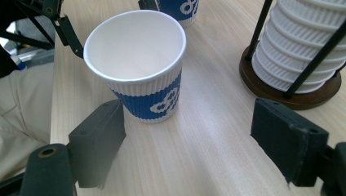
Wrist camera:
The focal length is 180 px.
(1) Estimate how far pixel (128, 48) lies from the cup at (138, 64) in the physical scene. Answer in centimetres.
Solution: 1.9
(2) Is the separation between the cup at (138, 64) and the camera under 9.3 centimetres? Reply YES or NO.
Solution: NO
(3) What's the distance from my viewpoint to pixel (271, 108) (centimetres)?
Solution: 8.3
(4) In this picture, how far from the camera is pixel (20, 60) (centimetres)?
Solution: 120.4
(5) Does pixel (128, 48) lie beyond 30 centimetres of the camera? Reply YES or NO.
Solution: NO
(6) What distance is there between pixel (149, 64) and pixel (66, 112) (centimetres)?
Solution: 12.1
(7) How much distance separates the camera from pixel (66, 112) (centimetres)?
Solution: 21.3
(8) Pixel (218, 180) or pixel (203, 27), which one's closer?
Solution: pixel (218, 180)
